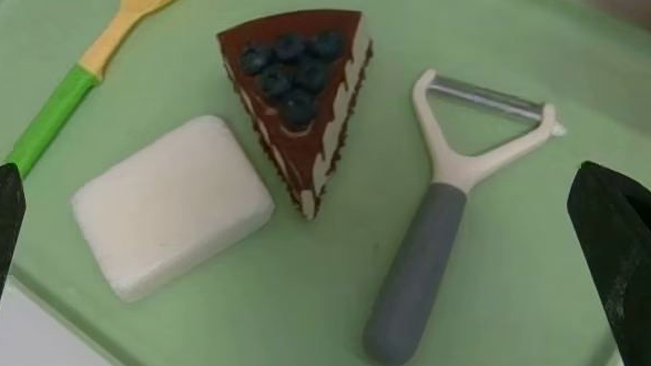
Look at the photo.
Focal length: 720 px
In terms of the image's left and right, which way does the cake slice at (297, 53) go to reach the white soap bar?
Answer:
left
Looking at the picture, is the cake slice down or up from the white soap bar? Just say which.
Answer:
up
The white soap bar narrower than 100 mm? Return a boolean.
Answer:
true
